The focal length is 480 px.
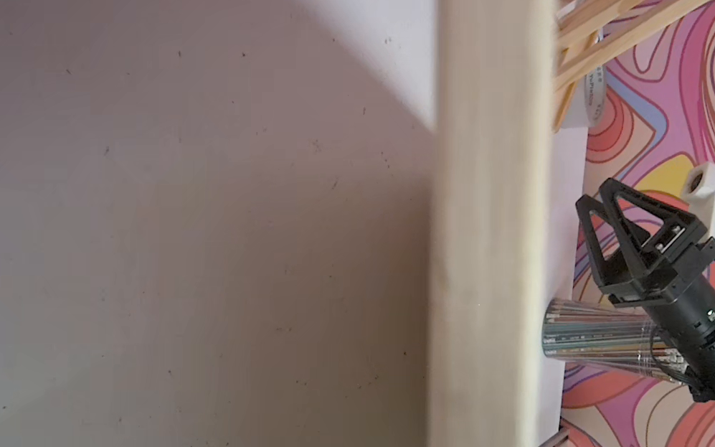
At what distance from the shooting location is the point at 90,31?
0.248 meters

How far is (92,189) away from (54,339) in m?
0.063

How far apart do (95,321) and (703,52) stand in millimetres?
825

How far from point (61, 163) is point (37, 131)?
0.043ft

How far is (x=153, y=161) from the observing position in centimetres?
26.5

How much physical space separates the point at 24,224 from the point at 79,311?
3.9 centimetres

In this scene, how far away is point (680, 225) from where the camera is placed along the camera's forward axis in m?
0.353

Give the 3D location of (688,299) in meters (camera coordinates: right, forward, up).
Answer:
(0.276, 0.351, -0.057)

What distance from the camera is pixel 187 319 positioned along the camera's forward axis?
27.6 cm

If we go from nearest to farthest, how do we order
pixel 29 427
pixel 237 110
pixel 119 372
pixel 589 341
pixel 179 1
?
pixel 29 427, pixel 119 372, pixel 179 1, pixel 237 110, pixel 589 341

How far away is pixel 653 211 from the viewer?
37.2cm

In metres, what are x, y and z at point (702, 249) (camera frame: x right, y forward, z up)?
(0.282, 0.346, -0.017)

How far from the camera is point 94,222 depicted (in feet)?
0.811

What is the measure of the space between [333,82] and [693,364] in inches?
14.66

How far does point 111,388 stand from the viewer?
25.1 centimetres

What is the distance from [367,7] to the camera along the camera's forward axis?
1.210 ft

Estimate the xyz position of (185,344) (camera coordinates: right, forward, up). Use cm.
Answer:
(-8.8, 27.5, -6.1)

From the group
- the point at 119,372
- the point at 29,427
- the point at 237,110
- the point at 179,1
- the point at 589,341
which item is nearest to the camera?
the point at 29,427

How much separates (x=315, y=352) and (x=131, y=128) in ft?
0.533

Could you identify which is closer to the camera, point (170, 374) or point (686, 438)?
point (170, 374)

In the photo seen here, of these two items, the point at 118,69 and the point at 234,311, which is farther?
the point at 234,311

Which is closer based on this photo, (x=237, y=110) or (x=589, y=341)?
(x=237, y=110)

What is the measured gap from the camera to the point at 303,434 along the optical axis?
12.94 inches
